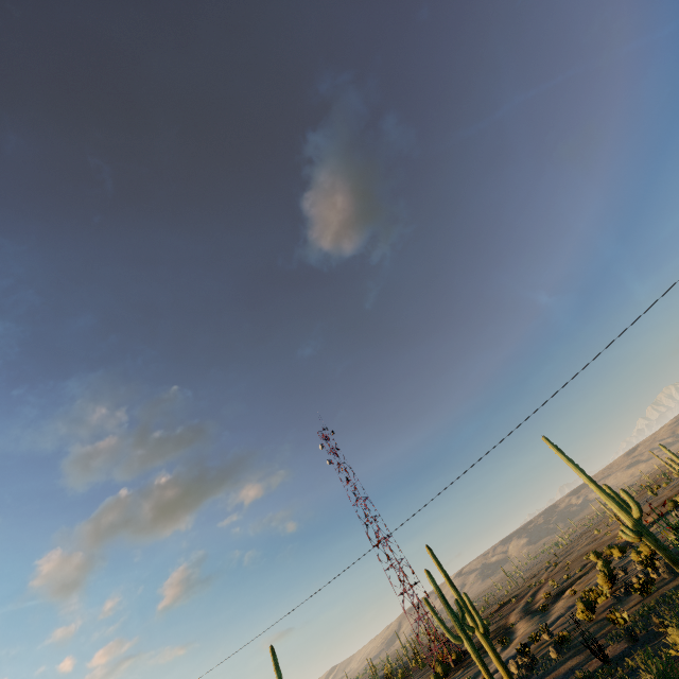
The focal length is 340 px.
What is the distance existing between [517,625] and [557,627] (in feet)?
109

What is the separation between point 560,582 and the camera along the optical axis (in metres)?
75.1

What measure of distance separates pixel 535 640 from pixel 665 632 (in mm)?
23742

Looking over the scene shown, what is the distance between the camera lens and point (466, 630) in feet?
76.1

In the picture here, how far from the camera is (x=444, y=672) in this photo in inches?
2179

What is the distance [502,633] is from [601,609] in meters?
44.1

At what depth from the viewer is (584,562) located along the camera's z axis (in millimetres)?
79812

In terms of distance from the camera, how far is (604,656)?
18.3 metres

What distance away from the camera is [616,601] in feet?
94.9

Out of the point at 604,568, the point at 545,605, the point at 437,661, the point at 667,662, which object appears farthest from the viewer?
the point at 437,661

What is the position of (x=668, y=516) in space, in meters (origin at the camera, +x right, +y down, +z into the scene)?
(59.95, 32.15, 61.78)

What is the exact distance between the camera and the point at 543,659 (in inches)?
1054

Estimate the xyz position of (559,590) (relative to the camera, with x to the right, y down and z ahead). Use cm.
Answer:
(4292, 4892, 6619)

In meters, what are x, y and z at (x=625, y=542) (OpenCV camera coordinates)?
(57.06, 40.54, 67.75)

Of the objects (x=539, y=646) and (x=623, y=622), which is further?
(x=539, y=646)

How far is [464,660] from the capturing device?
6262 centimetres

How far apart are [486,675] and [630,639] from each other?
875cm

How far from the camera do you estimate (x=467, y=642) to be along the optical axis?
74.4ft

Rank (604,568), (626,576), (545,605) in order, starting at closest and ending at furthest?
(626,576)
(604,568)
(545,605)

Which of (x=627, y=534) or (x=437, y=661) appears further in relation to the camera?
(x=437, y=661)

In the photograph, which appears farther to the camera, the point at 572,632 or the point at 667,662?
the point at 572,632

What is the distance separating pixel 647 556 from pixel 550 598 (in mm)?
44422

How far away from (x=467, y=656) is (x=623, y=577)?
4154cm
